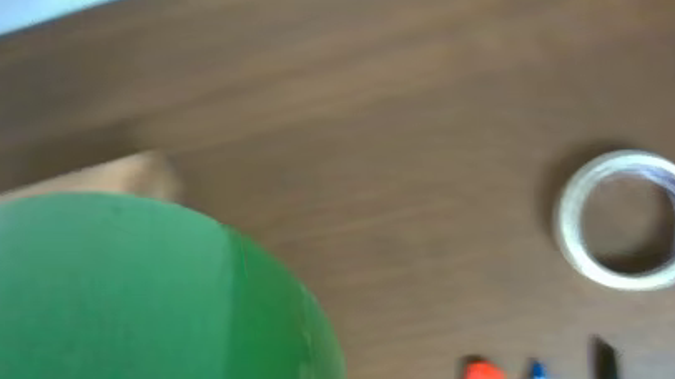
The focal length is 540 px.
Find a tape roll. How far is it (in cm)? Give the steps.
Location: (630, 163)
Edges: (603, 285), (666, 160)
Span in pixels = √((666 − 603)² + (285 − 160)²) = 140 px
True span ≈ 9.3 cm
Depth = focal length × true span ÷ span in pixels = 540 × 9.3 ÷ 140 = 35.9 cm
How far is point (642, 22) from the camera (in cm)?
39.5
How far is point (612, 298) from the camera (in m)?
0.384
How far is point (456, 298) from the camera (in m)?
0.402
